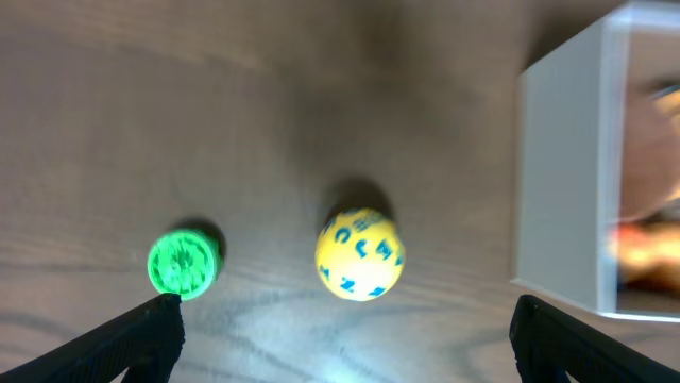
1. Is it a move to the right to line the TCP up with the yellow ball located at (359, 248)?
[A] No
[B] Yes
[B]
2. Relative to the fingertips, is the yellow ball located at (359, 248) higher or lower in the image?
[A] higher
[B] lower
[A]
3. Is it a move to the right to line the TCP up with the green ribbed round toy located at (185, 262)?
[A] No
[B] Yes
[A]
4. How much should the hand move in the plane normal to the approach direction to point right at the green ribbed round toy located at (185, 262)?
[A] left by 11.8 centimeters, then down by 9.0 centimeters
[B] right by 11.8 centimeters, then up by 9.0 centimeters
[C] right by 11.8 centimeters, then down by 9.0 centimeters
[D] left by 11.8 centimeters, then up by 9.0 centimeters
[A]
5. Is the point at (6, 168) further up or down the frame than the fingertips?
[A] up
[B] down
[A]
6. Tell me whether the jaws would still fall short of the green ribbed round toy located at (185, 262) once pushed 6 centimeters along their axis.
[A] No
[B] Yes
[B]
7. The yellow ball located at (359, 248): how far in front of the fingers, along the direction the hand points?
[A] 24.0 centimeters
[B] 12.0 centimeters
[B]
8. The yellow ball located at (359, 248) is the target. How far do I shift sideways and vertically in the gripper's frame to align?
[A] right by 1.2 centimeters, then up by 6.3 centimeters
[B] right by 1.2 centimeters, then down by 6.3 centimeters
[B]
